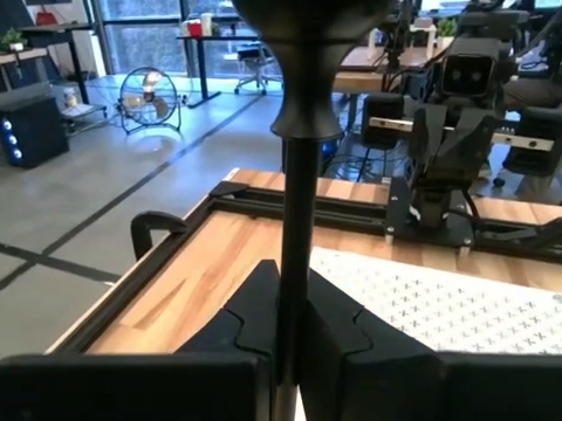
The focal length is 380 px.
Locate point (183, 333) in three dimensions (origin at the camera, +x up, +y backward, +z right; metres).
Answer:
(-0.153, -0.458, -0.121)

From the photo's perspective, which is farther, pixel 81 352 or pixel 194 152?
pixel 194 152

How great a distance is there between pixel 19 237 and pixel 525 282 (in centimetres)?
264.7

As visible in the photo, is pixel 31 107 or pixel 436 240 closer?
pixel 436 240

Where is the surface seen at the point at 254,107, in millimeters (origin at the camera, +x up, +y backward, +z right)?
(1339, -4914, -350)

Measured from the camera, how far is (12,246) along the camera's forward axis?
7.196 ft

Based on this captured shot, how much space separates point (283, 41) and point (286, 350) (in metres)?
0.063

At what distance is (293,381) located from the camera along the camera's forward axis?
0.289 feet

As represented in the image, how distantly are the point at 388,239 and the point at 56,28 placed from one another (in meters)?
4.832

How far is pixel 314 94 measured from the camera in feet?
0.227

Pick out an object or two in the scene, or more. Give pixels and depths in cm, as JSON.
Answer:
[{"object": "cup", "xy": [314, 23], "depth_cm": 6.3}]

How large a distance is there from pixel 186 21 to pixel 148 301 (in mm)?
4669

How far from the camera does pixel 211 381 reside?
3.5 centimetres

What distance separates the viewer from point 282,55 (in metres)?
0.067

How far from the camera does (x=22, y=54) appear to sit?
3.184 m

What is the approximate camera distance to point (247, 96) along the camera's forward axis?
5.228 meters

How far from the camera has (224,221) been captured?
2.267ft

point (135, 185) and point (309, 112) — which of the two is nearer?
point (309, 112)
